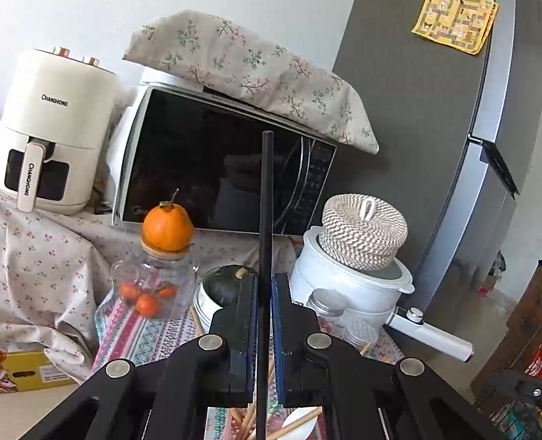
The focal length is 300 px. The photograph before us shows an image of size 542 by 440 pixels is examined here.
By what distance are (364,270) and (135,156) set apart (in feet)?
1.46

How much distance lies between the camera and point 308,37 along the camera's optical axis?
2.947 feet

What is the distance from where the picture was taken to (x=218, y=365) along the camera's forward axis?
0.08 m

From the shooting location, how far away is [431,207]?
0.68 metres

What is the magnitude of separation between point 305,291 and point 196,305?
20.0cm

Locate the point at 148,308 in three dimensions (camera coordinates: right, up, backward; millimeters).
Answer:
(-207, -153, -465)

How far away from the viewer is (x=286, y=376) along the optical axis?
7.0 centimetres

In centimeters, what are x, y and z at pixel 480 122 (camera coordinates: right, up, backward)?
(51.5, 23.0, -57.4)

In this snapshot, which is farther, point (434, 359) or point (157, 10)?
point (434, 359)

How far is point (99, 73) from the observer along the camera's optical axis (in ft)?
1.41

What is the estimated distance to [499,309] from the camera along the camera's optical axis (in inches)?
82.73

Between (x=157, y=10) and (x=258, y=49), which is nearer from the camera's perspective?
(x=258, y=49)

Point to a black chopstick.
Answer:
(265, 219)

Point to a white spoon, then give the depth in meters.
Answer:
[294, 438], 0.232 meters

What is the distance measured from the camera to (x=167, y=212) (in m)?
0.44

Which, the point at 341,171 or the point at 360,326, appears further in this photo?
the point at 341,171

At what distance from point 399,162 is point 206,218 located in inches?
20.96

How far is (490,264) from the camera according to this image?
1176 millimetres

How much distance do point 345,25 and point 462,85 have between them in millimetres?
558
